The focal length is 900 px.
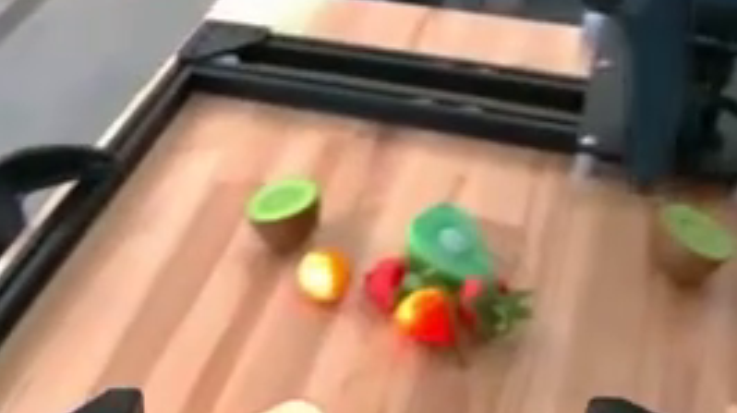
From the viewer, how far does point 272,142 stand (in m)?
0.68

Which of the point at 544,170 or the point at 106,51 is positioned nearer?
the point at 544,170

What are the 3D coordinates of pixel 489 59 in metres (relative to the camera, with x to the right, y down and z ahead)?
(0.096, -0.118, 0.756)

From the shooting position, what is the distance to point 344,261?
1.815 ft

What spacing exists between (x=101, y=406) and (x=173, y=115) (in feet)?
2.06

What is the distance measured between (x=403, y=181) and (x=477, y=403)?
0.20 m

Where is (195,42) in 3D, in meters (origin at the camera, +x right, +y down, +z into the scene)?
(-0.146, -0.136, 0.754)

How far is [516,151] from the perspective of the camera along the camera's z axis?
2.215 feet

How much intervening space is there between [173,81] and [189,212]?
14.6 cm

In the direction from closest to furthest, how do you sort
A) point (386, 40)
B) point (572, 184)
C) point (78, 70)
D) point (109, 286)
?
point (109, 286) < point (572, 184) < point (386, 40) < point (78, 70)

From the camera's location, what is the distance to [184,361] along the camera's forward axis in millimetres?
512

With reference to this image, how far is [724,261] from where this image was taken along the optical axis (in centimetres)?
55.0

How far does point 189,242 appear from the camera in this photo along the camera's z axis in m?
0.59

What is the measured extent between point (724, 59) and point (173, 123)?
395 mm

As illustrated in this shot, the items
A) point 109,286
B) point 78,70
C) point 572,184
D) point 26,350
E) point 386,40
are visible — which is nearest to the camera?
point 26,350

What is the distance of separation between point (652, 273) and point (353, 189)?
205 mm

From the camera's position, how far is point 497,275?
575mm

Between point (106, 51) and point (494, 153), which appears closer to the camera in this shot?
point (494, 153)

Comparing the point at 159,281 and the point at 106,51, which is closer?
the point at 159,281

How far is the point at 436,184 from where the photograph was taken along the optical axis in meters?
0.65

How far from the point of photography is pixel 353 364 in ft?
1.69

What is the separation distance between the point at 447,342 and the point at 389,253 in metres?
0.09

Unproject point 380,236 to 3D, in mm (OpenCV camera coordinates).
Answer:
(7, 21, 601)
